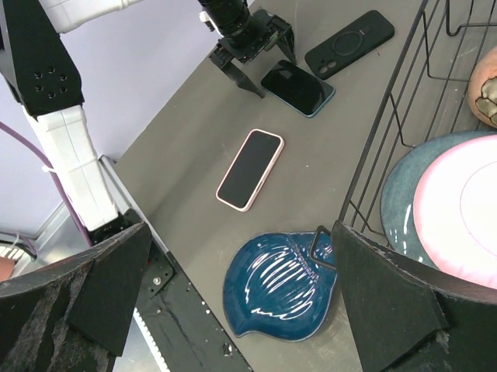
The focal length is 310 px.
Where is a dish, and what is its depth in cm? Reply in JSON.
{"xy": [283, 283], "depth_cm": 43.6}
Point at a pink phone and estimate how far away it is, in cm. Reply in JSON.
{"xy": [250, 170], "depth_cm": 54.8}
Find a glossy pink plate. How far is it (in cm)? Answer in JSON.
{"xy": [466, 210], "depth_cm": 32.9}
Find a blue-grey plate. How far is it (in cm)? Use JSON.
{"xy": [397, 203], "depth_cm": 38.7}
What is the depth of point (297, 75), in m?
0.582
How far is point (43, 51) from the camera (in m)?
0.313
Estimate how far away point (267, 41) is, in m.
0.518
